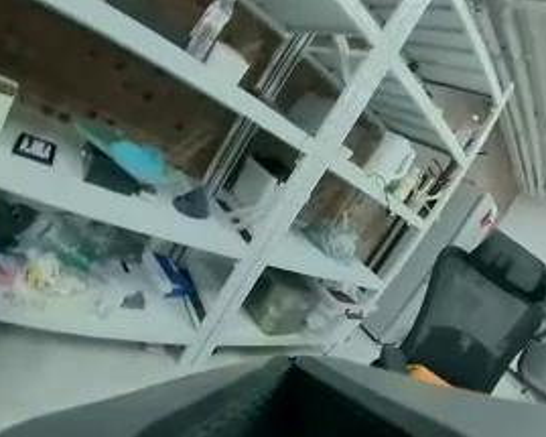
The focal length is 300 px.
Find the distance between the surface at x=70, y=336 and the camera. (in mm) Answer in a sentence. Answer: It's roughly 961 mm from the lens.
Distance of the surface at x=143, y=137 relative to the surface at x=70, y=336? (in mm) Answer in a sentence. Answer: They're about 866 mm apart.
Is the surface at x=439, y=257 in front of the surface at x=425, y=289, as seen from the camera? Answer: Yes
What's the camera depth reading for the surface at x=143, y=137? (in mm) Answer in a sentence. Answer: Its depth is about 1285 mm.
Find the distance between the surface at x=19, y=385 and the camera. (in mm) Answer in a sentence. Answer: I'd say 709 mm.
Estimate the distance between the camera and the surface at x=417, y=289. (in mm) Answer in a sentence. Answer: The camera is 2144 mm from the surface at x=417, y=289.
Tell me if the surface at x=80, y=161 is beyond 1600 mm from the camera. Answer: No
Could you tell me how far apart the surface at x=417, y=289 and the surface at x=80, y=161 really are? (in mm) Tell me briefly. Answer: roughly 2228 mm
